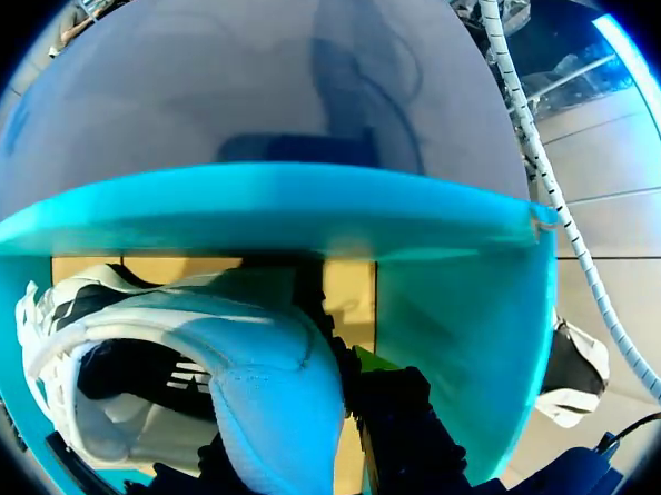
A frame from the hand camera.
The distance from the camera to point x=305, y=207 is 0.039 m.
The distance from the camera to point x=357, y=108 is 0.187 m.
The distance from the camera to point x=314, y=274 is 0.167 m.
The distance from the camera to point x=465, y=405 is 0.066 m.
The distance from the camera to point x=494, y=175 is 0.211 m.
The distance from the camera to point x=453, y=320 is 0.084 m.
